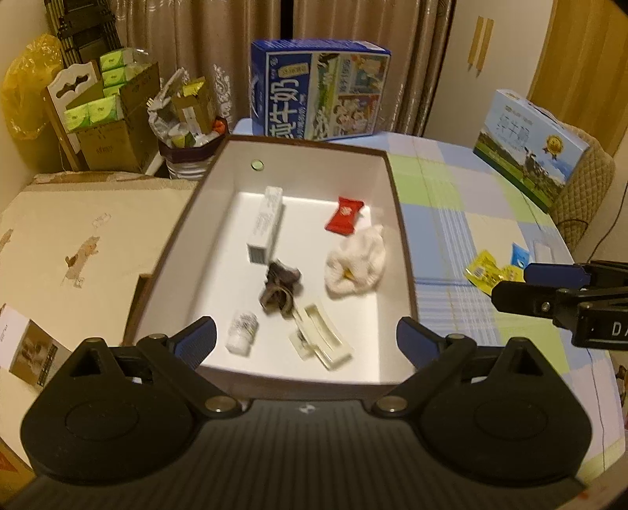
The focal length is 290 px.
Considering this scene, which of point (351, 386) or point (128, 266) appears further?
point (128, 266)

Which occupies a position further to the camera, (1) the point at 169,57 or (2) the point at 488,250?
(1) the point at 169,57

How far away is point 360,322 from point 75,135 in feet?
4.072

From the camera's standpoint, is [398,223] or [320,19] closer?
[398,223]

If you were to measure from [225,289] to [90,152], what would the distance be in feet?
3.349

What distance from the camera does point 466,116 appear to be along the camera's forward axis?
97.5cm

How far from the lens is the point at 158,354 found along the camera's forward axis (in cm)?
7.8

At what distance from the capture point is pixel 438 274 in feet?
1.351

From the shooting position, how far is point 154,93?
1.018m

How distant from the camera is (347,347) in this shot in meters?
0.302

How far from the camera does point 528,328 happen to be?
348 millimetres

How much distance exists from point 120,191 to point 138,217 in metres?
0.195

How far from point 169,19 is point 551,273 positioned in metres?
1.805

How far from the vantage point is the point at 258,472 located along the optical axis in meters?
0.040

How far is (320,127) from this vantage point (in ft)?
1.935

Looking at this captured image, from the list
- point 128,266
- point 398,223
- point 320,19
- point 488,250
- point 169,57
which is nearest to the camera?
point 398,223

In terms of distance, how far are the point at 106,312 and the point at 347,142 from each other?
723mm

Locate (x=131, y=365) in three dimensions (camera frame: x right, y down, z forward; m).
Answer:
(-0.057, 0.038, 0.077)

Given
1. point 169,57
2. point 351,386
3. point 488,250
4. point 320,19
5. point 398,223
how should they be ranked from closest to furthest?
point 351,386, point 398,223, point 488,250, point 320,19, point 169,57

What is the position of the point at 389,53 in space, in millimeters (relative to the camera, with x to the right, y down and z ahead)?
(172, -405, 496)

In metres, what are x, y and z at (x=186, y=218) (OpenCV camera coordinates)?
(-0.133, -0.032, 0.302)

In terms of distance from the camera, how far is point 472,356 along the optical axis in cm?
7.9

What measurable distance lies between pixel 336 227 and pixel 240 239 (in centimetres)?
14.6
